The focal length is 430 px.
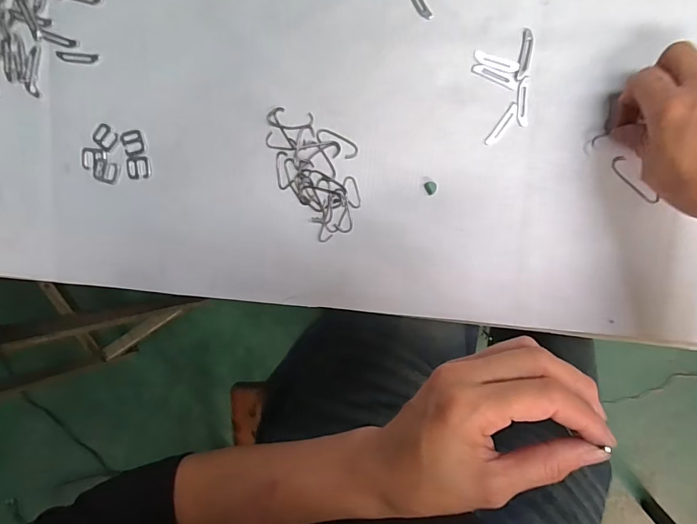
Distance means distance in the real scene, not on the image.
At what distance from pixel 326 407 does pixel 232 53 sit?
30.7 centimetres

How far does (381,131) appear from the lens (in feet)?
1.072

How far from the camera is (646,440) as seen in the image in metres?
1.015

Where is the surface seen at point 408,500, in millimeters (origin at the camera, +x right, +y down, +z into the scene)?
(29, 114, 196)

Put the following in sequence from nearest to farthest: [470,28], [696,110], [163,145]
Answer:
[696,110] → [470,28] → [163,145]

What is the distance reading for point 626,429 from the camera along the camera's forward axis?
40.97 inches

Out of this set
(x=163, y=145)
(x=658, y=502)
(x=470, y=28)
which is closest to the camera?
(x=470, y=28)

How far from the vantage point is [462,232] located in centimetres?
32.4

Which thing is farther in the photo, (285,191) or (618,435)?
(618,435)

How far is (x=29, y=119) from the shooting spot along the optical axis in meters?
0.368

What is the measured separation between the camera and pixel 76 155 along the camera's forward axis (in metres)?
0.360

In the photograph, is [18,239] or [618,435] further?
[618,435]

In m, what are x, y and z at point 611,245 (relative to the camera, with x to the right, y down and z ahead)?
(0.196, -0.013, 0.305)

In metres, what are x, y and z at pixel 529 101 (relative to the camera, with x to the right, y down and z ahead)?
(0.133, -0.117, 0.312)

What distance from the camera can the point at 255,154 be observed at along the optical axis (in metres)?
0.340

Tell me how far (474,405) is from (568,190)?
0.660 feet

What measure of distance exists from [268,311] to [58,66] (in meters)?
0.896

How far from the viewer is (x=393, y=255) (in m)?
0.328

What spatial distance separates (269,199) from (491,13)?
210mm

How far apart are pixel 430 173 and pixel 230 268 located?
0.559 feet

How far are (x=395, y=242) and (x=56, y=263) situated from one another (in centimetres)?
27.7

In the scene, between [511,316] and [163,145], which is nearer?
[511,316]

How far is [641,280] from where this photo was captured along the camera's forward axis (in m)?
0.306
